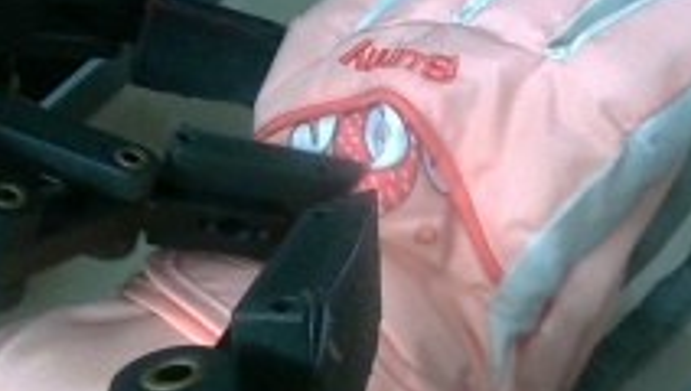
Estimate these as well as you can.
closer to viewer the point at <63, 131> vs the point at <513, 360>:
the point at <63, 131>
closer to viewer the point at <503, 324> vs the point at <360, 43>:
the point at <503, 324>
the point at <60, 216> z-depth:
9.9cm
